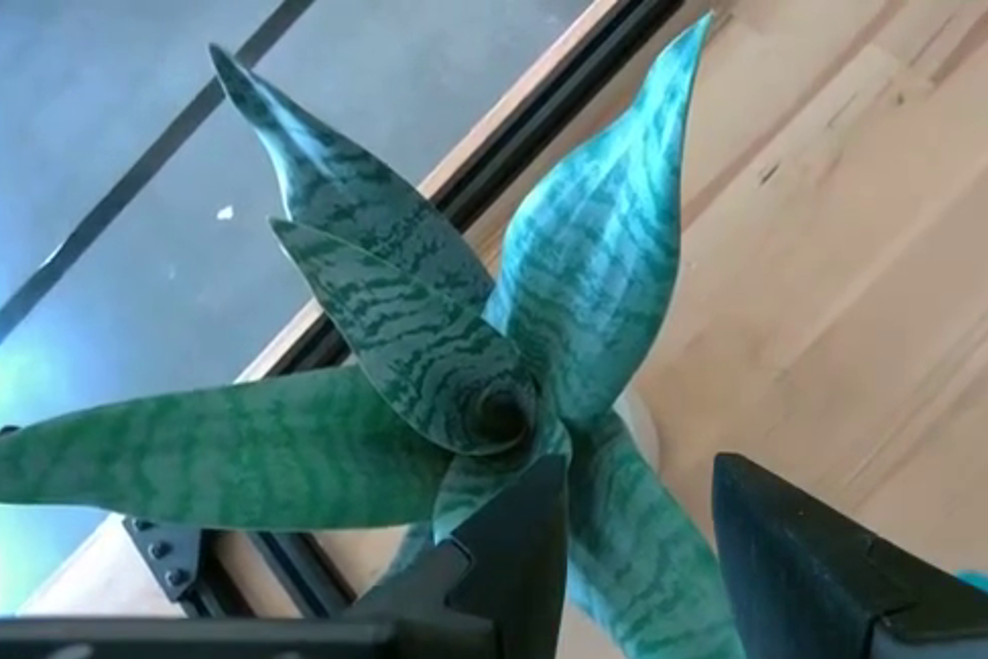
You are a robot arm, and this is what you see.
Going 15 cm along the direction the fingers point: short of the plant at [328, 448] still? no
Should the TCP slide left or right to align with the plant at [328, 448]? left
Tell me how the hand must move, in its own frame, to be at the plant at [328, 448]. 9.0 cm left, 3.5 cm down, 8.4 cm forward
